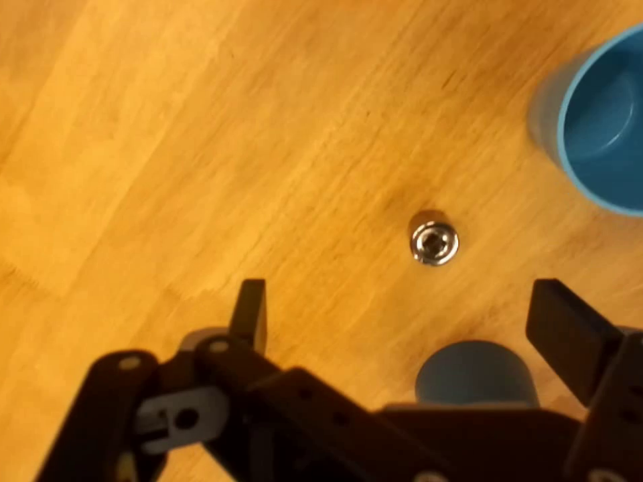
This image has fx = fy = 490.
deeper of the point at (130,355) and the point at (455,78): The point at (455,78)
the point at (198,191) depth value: 31.6 cm
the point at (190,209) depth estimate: 32.0 cm
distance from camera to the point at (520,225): 29.5 cm
